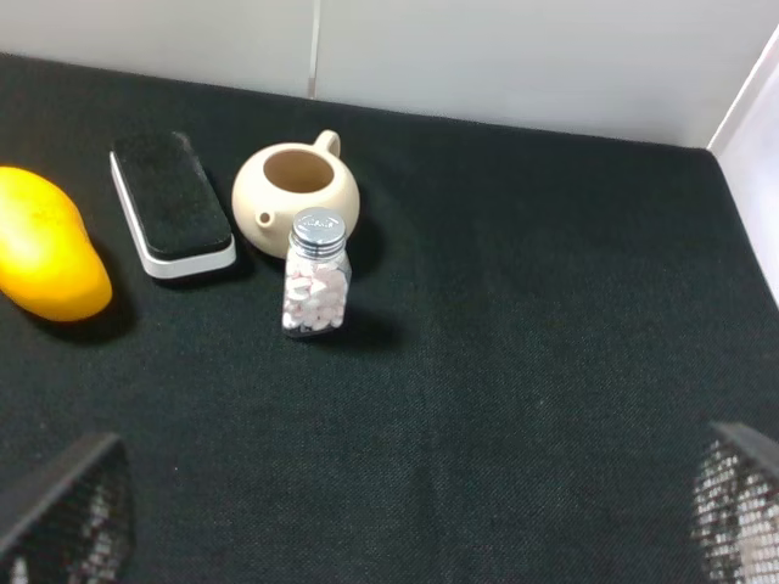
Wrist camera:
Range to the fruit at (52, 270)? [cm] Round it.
It's 42cm away.
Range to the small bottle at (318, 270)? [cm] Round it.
It's 44cm away.
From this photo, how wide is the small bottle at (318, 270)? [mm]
I'd estimate 39mm.
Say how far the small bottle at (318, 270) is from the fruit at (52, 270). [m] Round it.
~0.15m
